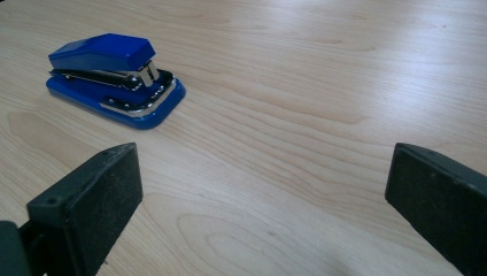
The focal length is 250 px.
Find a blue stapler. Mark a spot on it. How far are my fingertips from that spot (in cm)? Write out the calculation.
Where the fingertips would meet: pixel (262, 152), depth ≈ 11.2 cm
Blue stapler: pixel (107, 77), depth ≈ 20.2 cm
Forward = object depth − fingertip depth = 20.2 − 11.2 = 9.0 cm
Right of the fingertips ≈ -11.9 cm
Down from the fingertips ≈ -5.5 cm
Distance = √(forward² + right² + down²) = √(9.0² + (-11.9)² + (-5.5)²) = 15.9 cm
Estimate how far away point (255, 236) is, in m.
0.137
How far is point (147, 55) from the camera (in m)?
0.177
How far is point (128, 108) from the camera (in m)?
0.192
